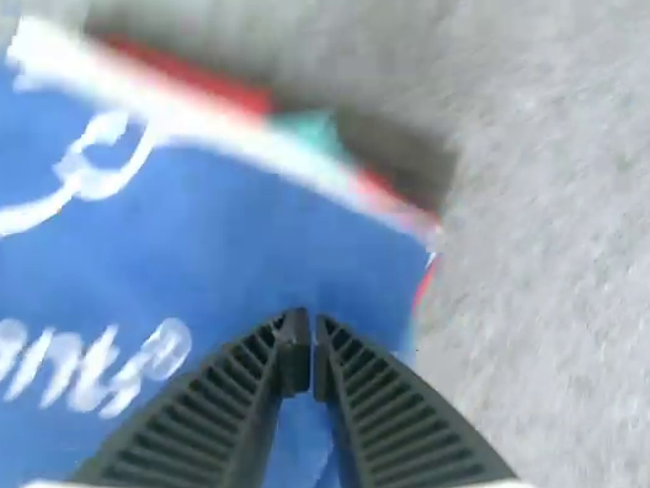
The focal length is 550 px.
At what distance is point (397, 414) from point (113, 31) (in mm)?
200

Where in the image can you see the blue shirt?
(154, 307)

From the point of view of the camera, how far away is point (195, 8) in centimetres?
23.3

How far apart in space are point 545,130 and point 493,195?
41mm

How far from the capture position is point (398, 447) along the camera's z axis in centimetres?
8.9

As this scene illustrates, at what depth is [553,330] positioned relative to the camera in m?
0.254

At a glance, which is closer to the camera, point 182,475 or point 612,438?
point 182,475

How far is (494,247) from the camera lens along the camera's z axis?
0.251 metres

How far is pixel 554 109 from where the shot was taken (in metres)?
0.255

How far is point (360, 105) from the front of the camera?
9.53 inches

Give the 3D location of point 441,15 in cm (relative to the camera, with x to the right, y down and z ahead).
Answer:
(5.3, -10.3, 24.7)

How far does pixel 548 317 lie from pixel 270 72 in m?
0.167

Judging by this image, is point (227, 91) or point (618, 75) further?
point (618, 75)

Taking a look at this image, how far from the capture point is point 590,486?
9.99 inches

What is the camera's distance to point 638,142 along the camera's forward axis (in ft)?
0.855

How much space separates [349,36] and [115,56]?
97 mm

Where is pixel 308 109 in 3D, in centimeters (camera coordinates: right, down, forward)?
(-0.7, -5.8, 23.9)
